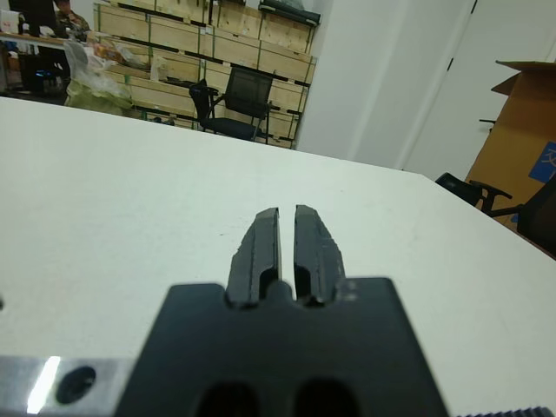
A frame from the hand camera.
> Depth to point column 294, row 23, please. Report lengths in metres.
2.14m
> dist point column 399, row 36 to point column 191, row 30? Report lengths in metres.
1.71m
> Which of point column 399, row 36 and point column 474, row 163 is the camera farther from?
point column 399, row 36
